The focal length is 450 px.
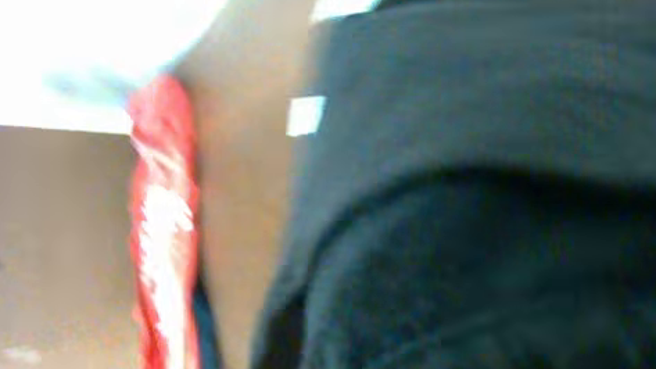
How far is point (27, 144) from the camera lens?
0.839 meters

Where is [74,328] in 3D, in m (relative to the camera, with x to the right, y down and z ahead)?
(-0.478, 0.271, 0.854)

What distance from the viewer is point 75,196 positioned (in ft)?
2.869

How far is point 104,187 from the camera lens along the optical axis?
35.49 inches

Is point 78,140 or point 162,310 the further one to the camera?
point 78,140

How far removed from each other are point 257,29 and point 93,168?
69.7 cm

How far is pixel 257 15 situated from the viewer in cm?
33.0

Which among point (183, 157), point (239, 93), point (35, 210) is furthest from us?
point (35, 210)

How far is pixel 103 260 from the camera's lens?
891mm

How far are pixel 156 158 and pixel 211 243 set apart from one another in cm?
14.8

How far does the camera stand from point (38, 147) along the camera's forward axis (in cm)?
84.7

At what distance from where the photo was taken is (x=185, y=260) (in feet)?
1.611

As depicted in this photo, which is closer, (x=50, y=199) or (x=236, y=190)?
(x=236, y=190)

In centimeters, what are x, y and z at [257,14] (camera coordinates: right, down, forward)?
(-5.0, -12.2, 33.0)

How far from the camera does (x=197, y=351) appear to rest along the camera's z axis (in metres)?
0.478

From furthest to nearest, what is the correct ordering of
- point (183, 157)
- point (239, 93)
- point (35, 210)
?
point (35, 210) > point (183, 157) > point (239, 93)

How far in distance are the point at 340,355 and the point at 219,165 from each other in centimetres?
34.5

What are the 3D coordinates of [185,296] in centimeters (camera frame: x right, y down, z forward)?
(-15.3, 12.1, 48.7)

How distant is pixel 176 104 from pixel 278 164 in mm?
247

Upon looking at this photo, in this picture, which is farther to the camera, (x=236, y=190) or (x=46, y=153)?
(x=46, y=153)

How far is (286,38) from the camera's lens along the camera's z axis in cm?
29.4

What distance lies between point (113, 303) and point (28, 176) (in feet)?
0.921

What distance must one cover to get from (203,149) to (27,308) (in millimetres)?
617
